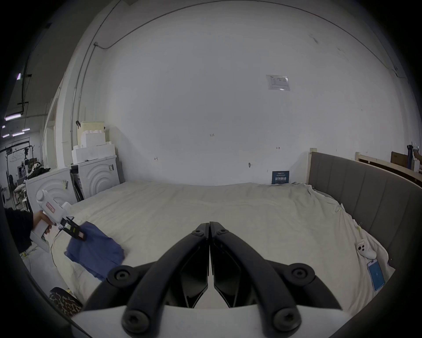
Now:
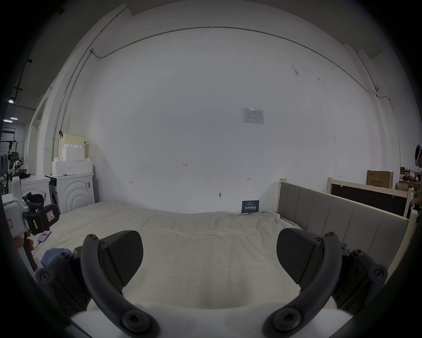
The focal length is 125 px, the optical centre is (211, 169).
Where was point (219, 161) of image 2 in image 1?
[247, 129]
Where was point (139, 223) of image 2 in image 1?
[166, 198]
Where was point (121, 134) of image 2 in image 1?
[142, 112]
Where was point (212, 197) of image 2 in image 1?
[241, 167]
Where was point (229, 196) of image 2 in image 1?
[259, 166]
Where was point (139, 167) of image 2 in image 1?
[163, 142]
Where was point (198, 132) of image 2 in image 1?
[223, 100]
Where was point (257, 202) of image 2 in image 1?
[287, 173]
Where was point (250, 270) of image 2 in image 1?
[289, 241]
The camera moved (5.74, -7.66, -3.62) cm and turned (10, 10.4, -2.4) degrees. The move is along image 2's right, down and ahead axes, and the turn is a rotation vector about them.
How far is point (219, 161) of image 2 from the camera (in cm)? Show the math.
Match in image 1: (247, 129)
Lens distortion: small
Without the rotation = (247, 129) rotated by (-10, -10.4, 2.4) degrees = (224, 154)
Disparity in y = 154 - 161 = -7 px, too small to triangulate
Depth: about 117.3 cm
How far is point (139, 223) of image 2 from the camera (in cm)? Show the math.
Match in image 1: (166, 198)
Lens distortion: too large to triangulate
Depth: about 79.5 cm
